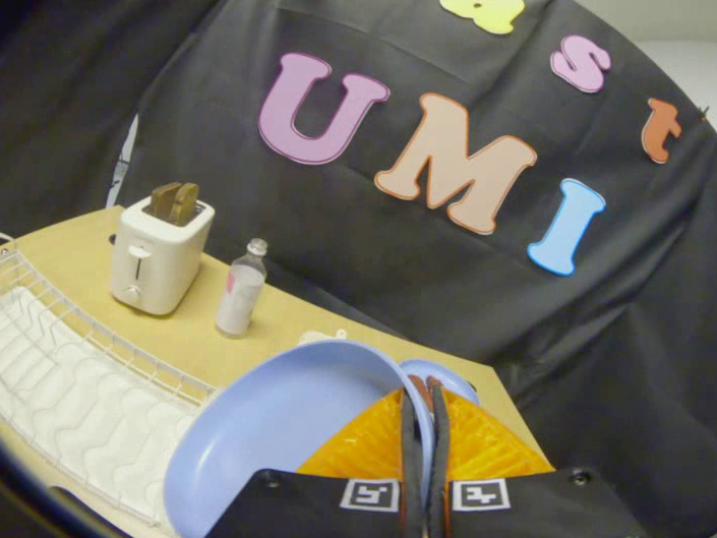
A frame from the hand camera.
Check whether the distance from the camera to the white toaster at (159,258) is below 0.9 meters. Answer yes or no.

yes

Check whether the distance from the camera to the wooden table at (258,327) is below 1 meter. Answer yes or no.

yes

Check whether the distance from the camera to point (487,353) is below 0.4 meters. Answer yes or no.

no

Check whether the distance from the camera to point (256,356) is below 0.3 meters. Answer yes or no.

no

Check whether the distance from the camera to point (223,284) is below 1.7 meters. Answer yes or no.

yes

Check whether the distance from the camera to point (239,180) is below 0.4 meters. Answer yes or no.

no

